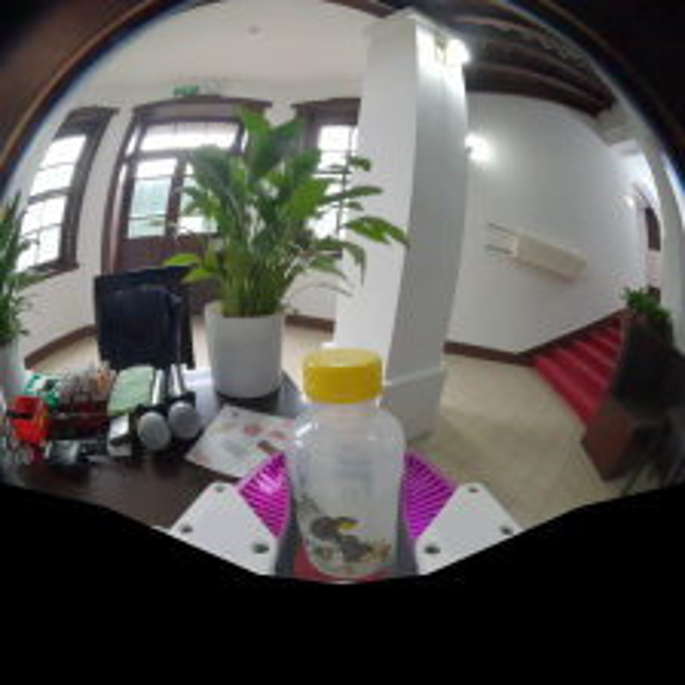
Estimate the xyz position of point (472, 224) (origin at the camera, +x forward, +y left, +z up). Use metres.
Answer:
(2.511, -1.425, 1.292)

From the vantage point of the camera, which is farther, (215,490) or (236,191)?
(236,191)

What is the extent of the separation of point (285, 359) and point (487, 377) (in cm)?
195.8

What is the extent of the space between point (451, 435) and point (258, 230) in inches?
61.07

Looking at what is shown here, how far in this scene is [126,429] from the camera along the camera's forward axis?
27.0 centimetres

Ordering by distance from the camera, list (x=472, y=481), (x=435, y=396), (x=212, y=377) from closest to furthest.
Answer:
1. (x=212, y=377)
2. (x=472, y=481)
3. (x=435, y=396)

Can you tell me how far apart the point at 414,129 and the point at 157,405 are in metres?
1.21

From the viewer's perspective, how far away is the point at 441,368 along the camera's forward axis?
1377 millimetres

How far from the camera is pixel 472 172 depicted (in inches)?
91.30

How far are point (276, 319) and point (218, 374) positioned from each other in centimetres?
15.4

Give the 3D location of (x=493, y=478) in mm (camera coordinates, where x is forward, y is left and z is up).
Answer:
(1120, -803, -733)

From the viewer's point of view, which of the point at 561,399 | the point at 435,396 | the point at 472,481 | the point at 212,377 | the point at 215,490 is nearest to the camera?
the point at 215,490

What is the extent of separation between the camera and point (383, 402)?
3.877 ft

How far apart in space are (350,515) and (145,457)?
1.169 feet

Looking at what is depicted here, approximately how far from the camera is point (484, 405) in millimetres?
1863

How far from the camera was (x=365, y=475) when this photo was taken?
9.3 cm

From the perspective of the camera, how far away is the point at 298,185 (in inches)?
17.40

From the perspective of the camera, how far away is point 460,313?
2836mm

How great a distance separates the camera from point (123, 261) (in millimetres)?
2382

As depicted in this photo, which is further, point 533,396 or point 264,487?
point 533,396

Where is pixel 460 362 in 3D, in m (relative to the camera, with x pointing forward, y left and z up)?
(2.694, -1.257, -0.224)

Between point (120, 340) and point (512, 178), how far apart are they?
364.6 centimetres
